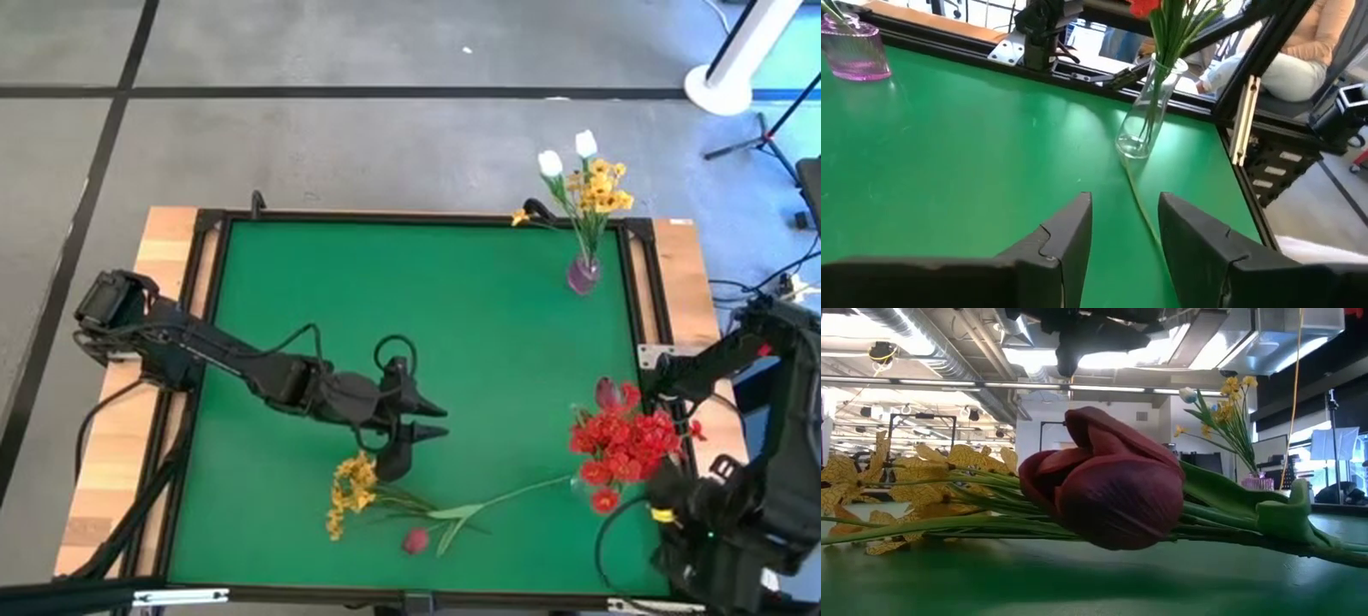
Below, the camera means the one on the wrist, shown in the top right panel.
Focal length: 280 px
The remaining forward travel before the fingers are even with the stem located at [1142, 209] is 20.3 cm.
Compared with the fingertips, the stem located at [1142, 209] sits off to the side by 4.4 cm right.
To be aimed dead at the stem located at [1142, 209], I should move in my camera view down.
